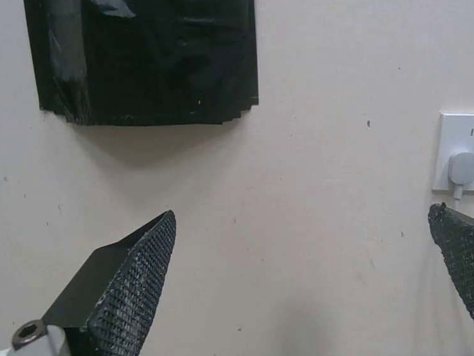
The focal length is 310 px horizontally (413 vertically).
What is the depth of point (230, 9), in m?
0.401
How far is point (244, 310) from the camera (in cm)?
54.6
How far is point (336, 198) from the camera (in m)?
0.492
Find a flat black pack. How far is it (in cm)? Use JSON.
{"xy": [143, 52], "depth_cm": 38.5}
